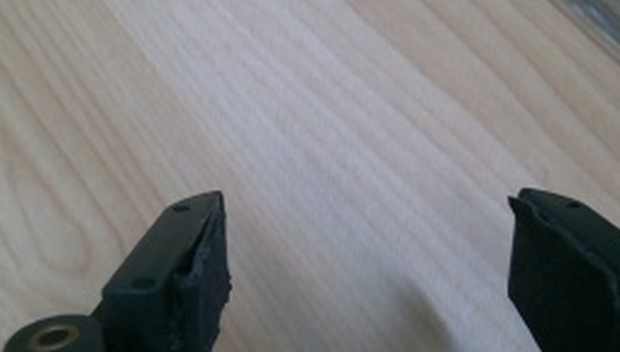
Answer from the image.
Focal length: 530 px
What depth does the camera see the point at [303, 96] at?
5.5 inches
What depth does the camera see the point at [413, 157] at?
5.4 inches
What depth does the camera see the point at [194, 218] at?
3.3 inches
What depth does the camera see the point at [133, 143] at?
5.1 inches
